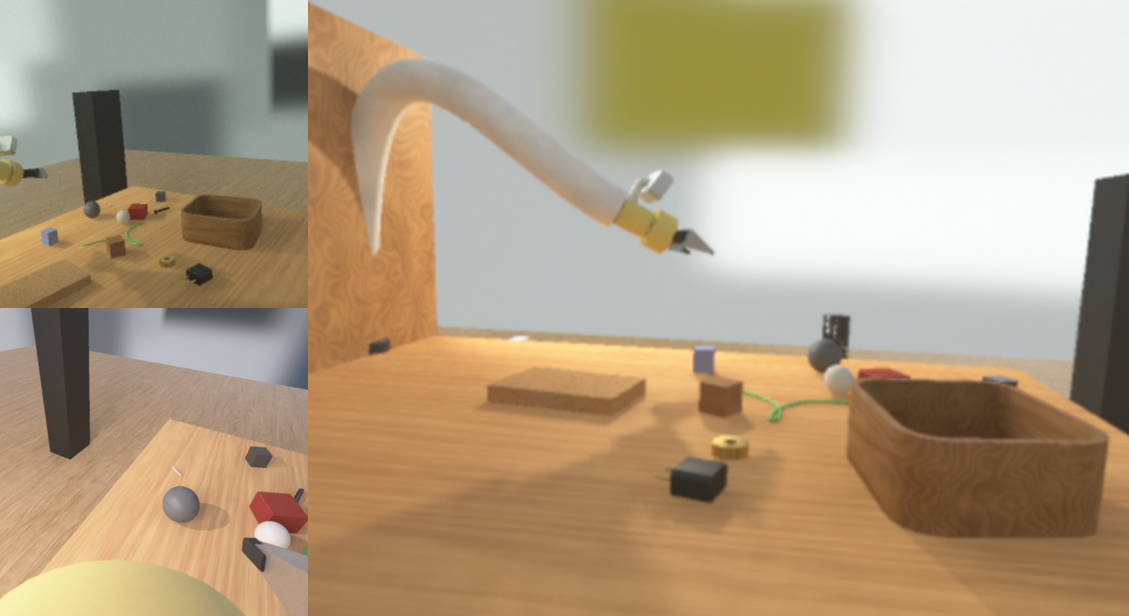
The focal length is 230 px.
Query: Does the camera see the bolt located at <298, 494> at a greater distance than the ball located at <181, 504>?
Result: Yes
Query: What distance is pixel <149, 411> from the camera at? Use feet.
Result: ~8.7 ft
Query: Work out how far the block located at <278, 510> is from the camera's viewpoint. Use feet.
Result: ~1.2 ft
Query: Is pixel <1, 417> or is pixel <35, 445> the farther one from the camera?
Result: Pixel <1, 417>
